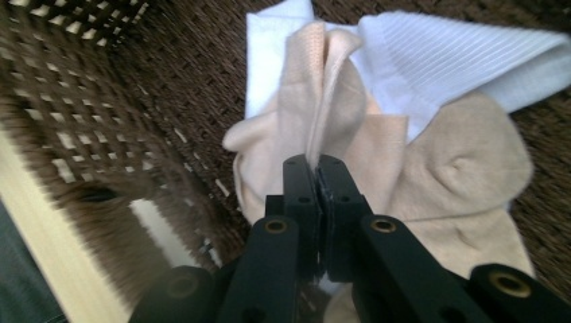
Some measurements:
Estimate how far from the lens pixel (x=214, y=253) is. In cm, please. Number only.
=> 15.5
What depth would a depth sensor at the camera report for pixel (x=41, y=280)? In cm, please. Number only.
=> 35.1
Estimate the camera's range to pixel (x=481, y=22). In cm, please. Number only.
=> 18.3
